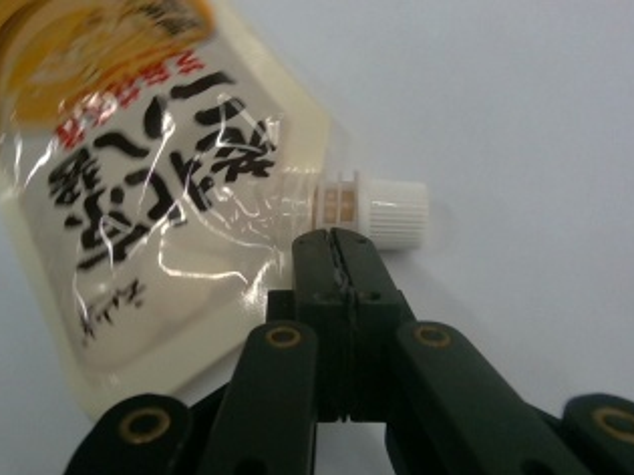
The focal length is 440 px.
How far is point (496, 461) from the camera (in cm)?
4.6
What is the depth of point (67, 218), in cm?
10.9
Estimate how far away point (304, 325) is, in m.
0.077
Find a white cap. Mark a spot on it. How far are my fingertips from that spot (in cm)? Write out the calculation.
Where the fingertips would meet: at (325, 266), depth ≈ 11.2 cm
White cap: at (387, 218), depth ≈ 10.4 cm
Forward = object depth - fingertip depth = 10.4 - 11.2 = -0.8 cm
Right of the fingertips ≈ 1.4 cm
Down from the fingertips ≈ -1.2 cm
Total distance = √(forward² + right² + down²) = √((-0.8)² + 1.4² + (-1.2)²) = 2.0 cm
